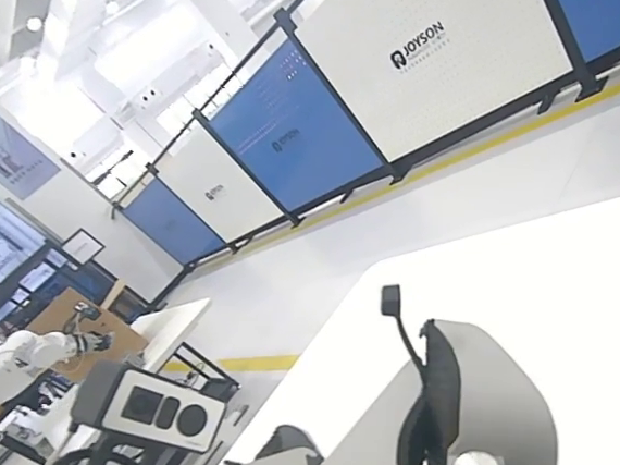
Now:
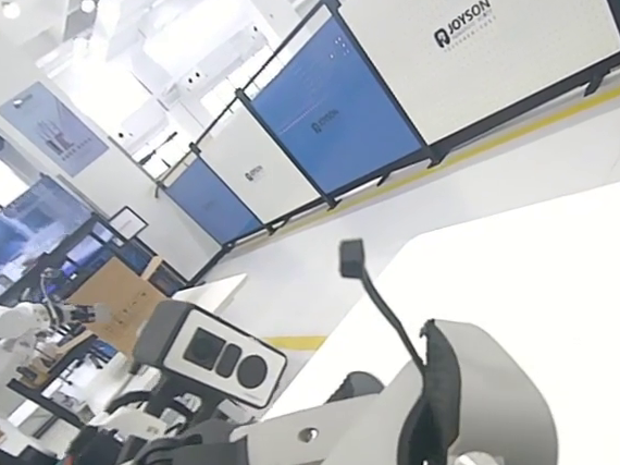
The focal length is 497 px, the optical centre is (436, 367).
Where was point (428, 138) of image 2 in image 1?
[389, 156]
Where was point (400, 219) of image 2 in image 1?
[365, 236]
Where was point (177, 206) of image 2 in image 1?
[135, 227]
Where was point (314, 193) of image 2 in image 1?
[277, 211]
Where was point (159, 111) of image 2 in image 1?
[113, 130]
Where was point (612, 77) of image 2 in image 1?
[563, 96]
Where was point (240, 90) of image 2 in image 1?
[198, 110]
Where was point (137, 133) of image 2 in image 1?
[90, 152]
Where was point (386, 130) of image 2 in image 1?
[347, 148]
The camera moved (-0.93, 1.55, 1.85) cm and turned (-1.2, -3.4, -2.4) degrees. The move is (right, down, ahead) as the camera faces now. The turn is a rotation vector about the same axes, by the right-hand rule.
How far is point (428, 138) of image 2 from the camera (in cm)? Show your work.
Same point in image 1: (389, 156)
Lens distortion: small
With the camera's turn undone = (389, 156) rotated by (1.2, 3.4, 2.4) degrees = (427, 143)
Shift in y = 143 - 138 = 5 px, too small to triangulate
Depth: about 299.2 cm
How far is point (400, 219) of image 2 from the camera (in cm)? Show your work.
Same point in image 1: (365, 236)
Lens distortion: small
With the camera's turn undone = (365, 236) rotated by (1.2, 3.4, 2.4) degrees = (400, 223)
Shift in y = 223 - 219 = 4 px, too small to triangulate
Depth: about 270.3 cm
